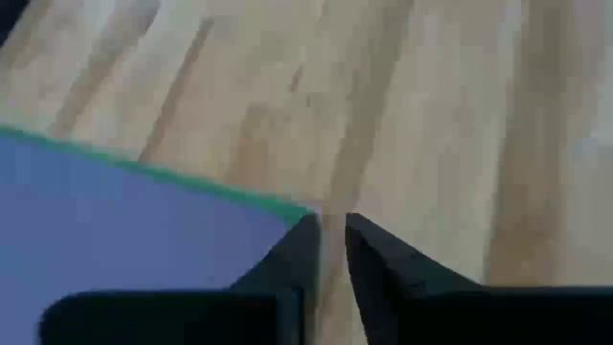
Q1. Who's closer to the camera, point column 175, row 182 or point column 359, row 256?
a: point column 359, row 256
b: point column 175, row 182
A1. a: point column 359, row 256

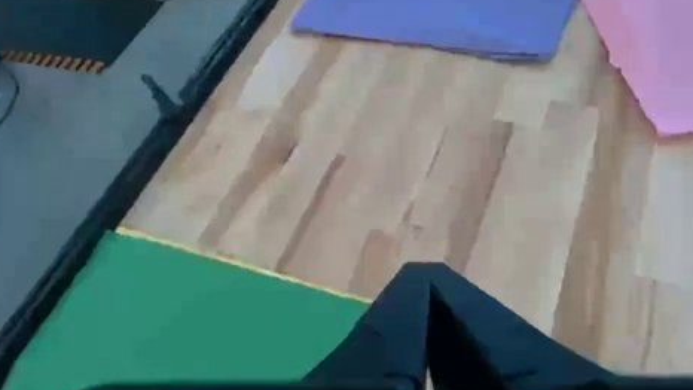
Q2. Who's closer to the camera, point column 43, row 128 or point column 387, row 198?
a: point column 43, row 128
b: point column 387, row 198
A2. b: point column 387, row 198

